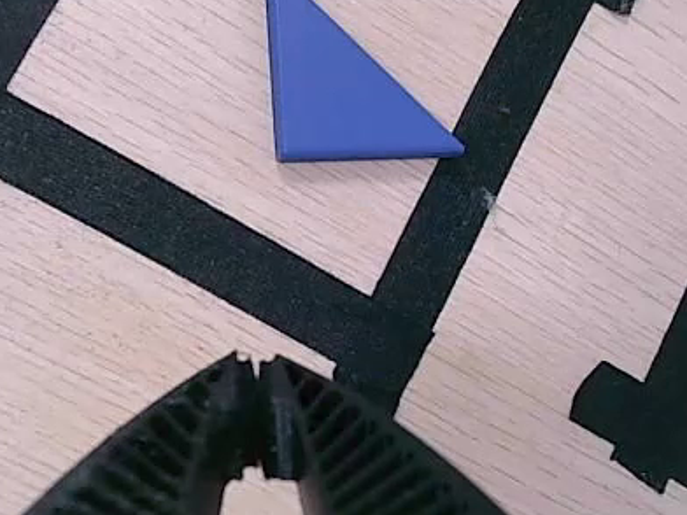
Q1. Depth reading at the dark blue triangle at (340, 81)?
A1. 19.5 cm

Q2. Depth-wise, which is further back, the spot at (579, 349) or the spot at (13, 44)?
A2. the spot at (579, 349)

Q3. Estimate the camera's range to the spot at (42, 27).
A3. 18.7 cm

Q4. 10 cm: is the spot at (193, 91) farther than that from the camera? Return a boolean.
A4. true

